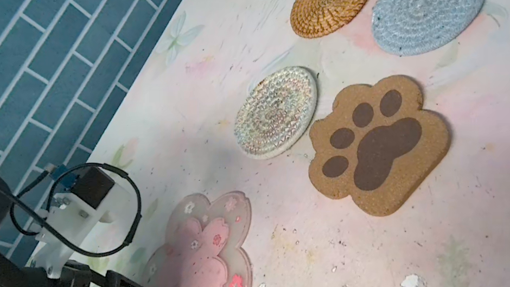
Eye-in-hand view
Width-wise, the brown paw coaster @ 380,140 comes in at 11.5cm.
The distance from the camera to the brown paw coaster @ 380,140 is 31.0cm.
In camera coordinates, the scuffed disc @ 431,2 has a depth of 34.3cm.
